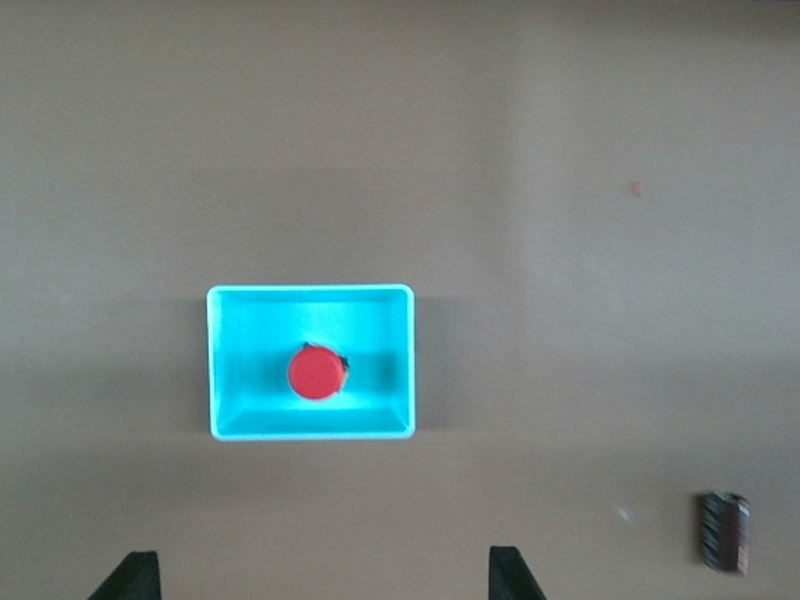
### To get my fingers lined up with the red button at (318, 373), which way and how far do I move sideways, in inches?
left: 0.8

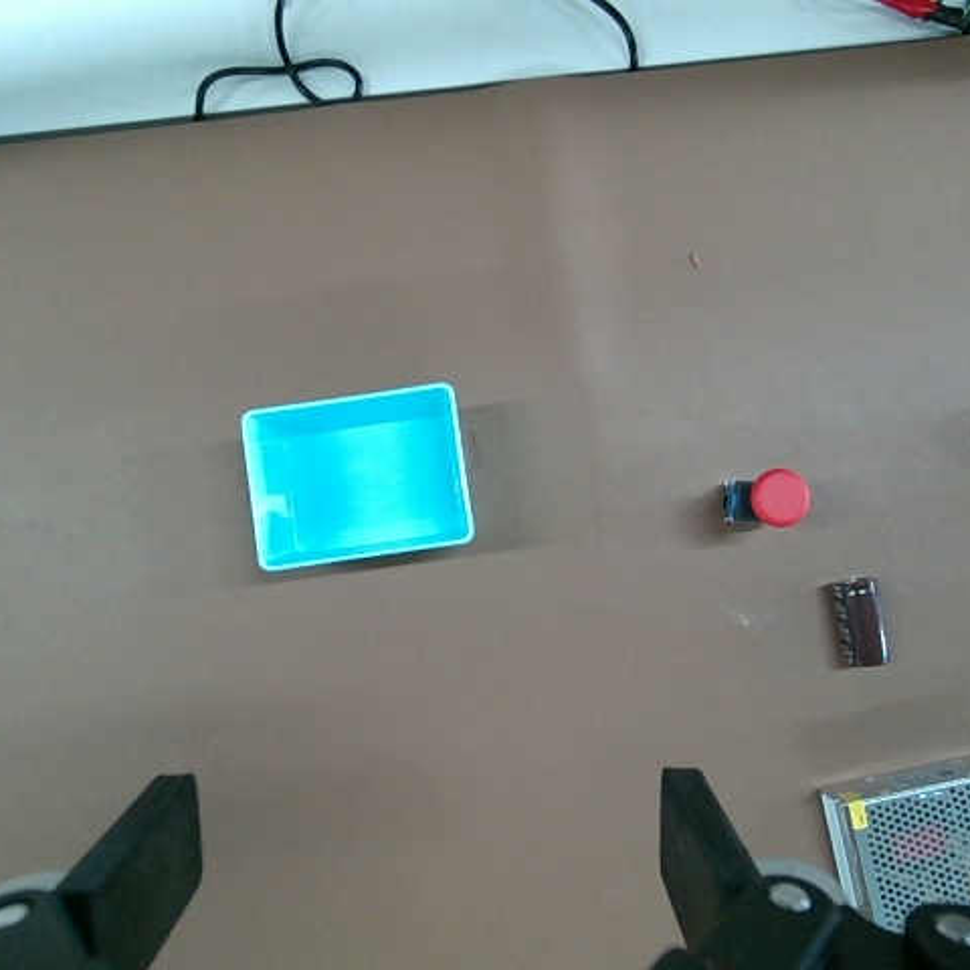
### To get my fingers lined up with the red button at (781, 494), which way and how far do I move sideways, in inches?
right: 8.0

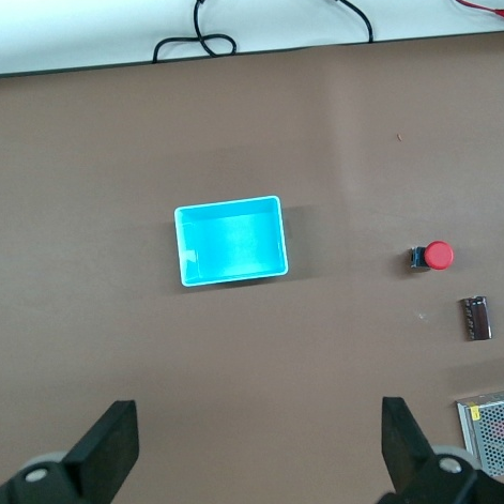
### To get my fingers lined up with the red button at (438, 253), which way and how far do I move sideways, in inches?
right: 8.2

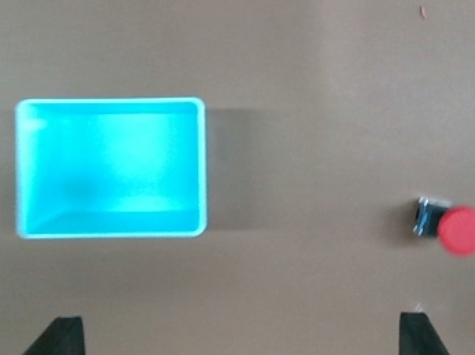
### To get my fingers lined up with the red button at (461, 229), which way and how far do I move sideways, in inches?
right: 6.0

